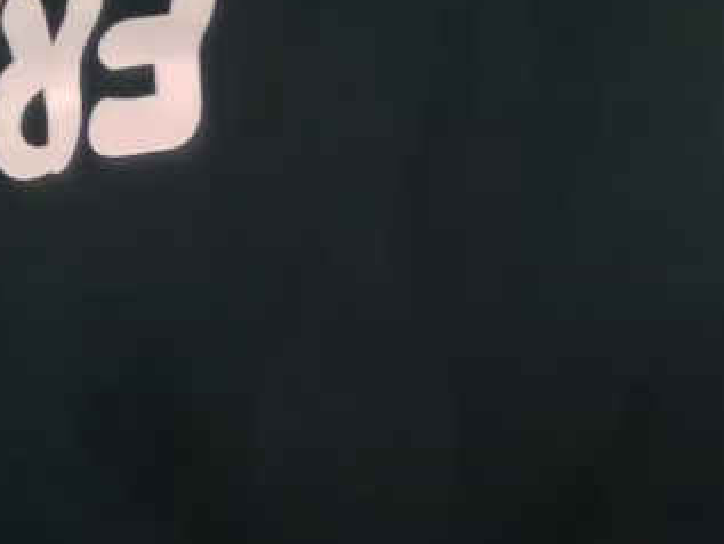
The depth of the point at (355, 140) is 11.4 inches.
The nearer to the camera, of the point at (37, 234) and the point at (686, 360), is the point at (686, 360).
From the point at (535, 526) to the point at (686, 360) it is 1.6 inches.
